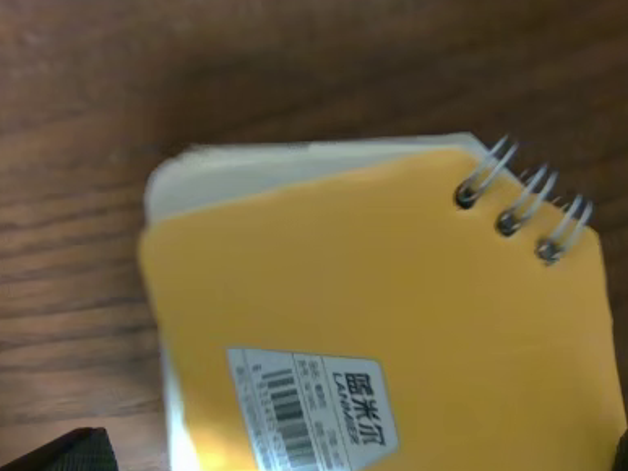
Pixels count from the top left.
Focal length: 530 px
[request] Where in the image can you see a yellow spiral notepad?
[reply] (382, 359)
